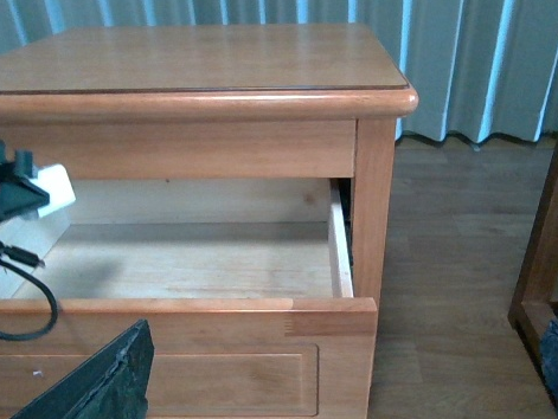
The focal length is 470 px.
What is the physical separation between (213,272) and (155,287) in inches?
2.48

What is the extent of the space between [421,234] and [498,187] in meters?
0.335

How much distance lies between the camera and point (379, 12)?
1314 millimetres

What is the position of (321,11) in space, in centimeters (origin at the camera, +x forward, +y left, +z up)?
(132.0, -11.9, 55.1)

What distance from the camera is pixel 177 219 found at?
0.608 meters

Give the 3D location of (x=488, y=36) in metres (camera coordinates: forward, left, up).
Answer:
(1.318, -0.594, 0.492)

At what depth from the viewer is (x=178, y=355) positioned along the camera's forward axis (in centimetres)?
33.3

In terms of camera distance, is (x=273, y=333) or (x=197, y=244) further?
(x=197, y=244)

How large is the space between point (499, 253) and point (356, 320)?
81.2 cm

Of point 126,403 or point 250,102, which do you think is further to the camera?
point 250,102

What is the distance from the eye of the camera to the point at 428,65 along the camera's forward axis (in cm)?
138.6

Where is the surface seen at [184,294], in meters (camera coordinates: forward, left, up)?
(0.493, 0.098, -0.088)

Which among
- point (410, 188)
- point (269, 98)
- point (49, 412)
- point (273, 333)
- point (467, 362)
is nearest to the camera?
point (49, 412)

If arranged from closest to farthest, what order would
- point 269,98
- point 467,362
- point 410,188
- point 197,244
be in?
1. point 269,98
2. point 197,244
3. point 467,362
4. point 410,188

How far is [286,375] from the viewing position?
339mm

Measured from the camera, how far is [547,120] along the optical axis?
144.6cm

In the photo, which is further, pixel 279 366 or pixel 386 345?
pixel 386 345

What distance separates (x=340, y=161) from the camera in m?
0.465

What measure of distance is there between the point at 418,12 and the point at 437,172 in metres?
0.453

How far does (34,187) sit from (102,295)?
188 mm

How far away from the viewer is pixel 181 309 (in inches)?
12.39

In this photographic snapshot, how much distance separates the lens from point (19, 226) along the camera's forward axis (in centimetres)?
51.3

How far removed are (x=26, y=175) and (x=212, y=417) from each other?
0.226 m
